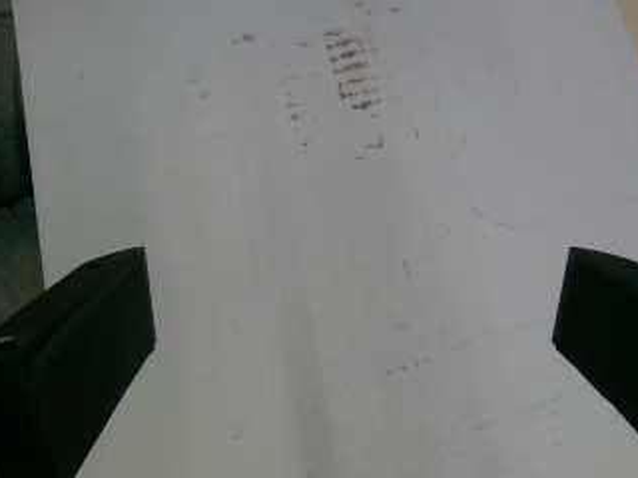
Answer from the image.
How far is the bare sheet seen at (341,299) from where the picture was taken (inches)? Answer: 11.7 in.
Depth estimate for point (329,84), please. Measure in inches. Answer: 13.1 in.
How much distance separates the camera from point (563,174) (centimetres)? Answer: 34.6 cm.
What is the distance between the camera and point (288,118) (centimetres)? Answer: 32.1 cm.
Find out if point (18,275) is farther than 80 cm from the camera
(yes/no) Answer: No.
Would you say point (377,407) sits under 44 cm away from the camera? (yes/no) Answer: Yes.
